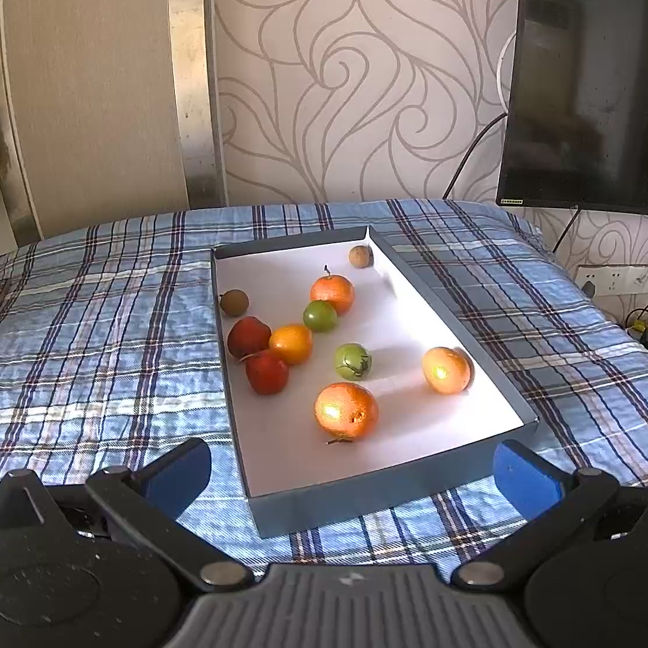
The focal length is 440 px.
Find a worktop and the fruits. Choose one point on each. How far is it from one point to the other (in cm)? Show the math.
Worktop: pixel (62, 349), depth: about 35.5 cm
Fruits: pixel (346, 410), depth: about 25.6 cm
Offset across the image: about 27.8 cm
Depth offset = 35.5 - 25.6 = 9.9 cm
Total distance = sqrt(offset across the image^2 + depth offset^2) = sqrt(27.8^2 + 9.9^2) = 29.5 cm
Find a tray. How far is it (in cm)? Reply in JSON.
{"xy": [472, 349], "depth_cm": 30.1}
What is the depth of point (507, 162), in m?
0.631
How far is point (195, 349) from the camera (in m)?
0.357
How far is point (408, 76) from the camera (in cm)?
60.0
